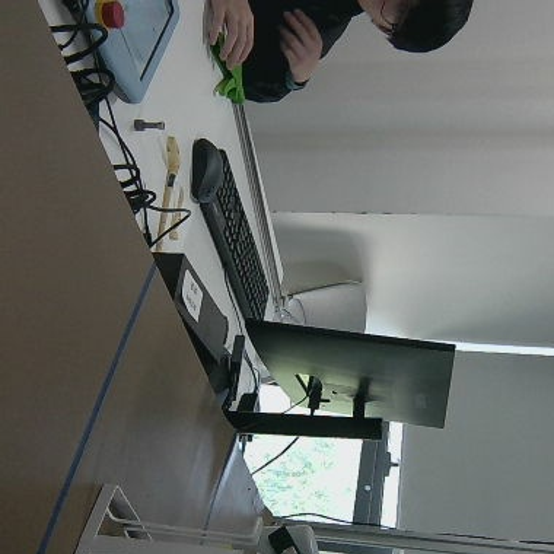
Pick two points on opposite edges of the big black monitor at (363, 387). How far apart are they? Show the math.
True size: about 30.8 cm
Edge pixels: (273, 377), (446, 398)
Size in pixels = sqrt((446 - 273)^2 + (398 - 377)^2) = 174 px
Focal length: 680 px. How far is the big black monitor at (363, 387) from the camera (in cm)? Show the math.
Depth = focal length * true size / size in pixels = 680 * 30.8 / 174 = 120.4 cm
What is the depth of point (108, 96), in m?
0.86
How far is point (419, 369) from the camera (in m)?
1.06
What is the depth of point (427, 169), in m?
2.41
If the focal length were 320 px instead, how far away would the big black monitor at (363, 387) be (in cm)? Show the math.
Depth = focal length * true size / size in pixels = 320 * 30.8 / 174 = 56.6 cm
